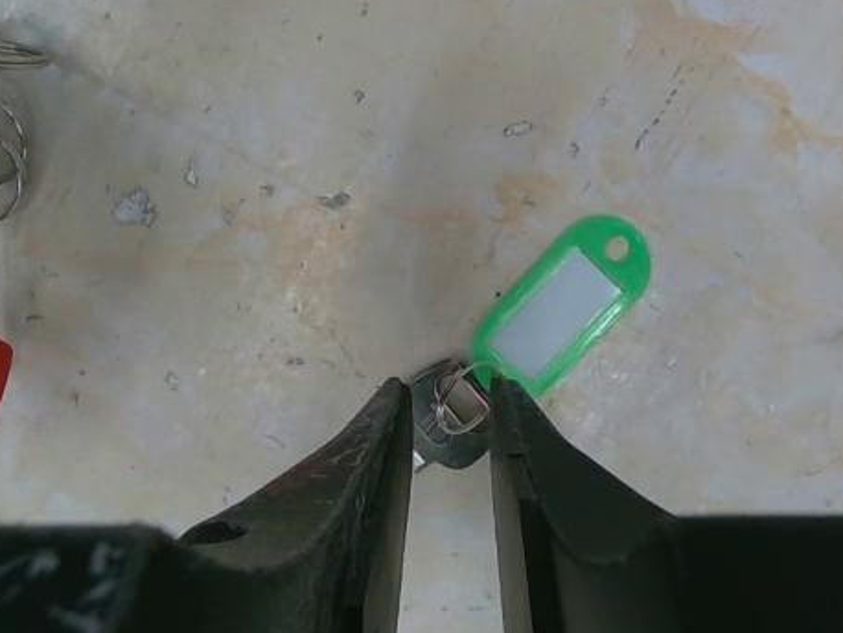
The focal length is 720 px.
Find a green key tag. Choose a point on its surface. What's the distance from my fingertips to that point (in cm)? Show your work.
Where the fingertips would meet: at (454, 391), depth: about 14.9 cm
Green key tag: at (589, 276), depth: about 16.3 cm
Ahead = object depth - fingertip depth = 16.3 - 14.9 = 1.4 cm
Right of the fingertips: about 3.0 cm
Down from the fingertips: about -2.4 cm
Total distance = sqrt(ahead^2 + right^2 + down^2) = sqrt(1.4^2 + 3.0^2 + (-2.4)^2) = 4.1 cm
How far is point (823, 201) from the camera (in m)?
0.163
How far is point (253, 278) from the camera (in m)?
0.160
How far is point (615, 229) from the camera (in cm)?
16.1
